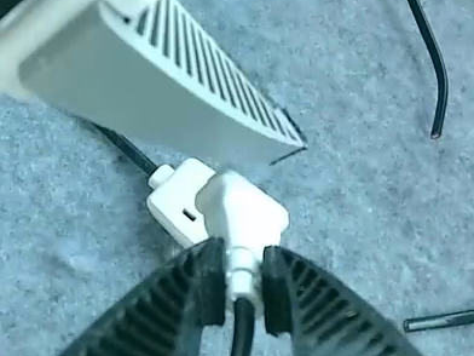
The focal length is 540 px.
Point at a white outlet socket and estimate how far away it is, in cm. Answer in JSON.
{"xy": [177, 200], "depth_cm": 21.2}
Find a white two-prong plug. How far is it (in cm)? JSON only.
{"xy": [244, 210], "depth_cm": 13.7}
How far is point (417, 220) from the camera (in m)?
0.240
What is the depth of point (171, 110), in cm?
10.5
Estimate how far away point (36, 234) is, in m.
0.220
